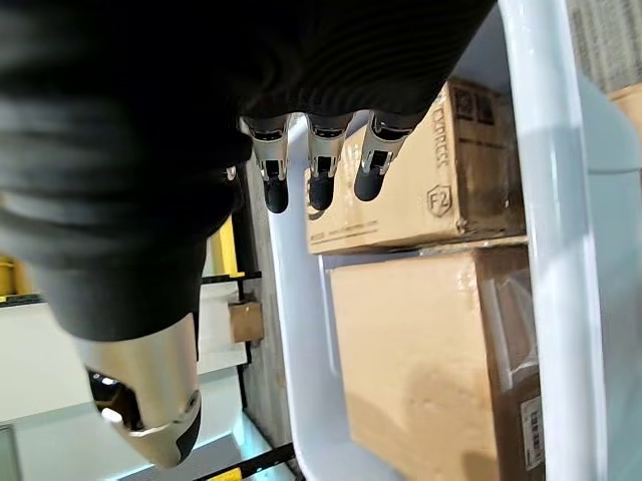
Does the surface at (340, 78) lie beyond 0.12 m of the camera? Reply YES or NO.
NO
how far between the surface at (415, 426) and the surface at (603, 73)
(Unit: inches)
Straight line: 21 in.
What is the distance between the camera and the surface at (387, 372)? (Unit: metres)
0.40 m from the camera.
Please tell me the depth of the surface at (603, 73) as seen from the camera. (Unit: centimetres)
The surface at (603, 73) sits about 43 cm away.
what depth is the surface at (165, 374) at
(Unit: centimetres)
It's 7 cm away.
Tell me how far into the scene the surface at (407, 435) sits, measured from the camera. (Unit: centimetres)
Depth: 38 cm.
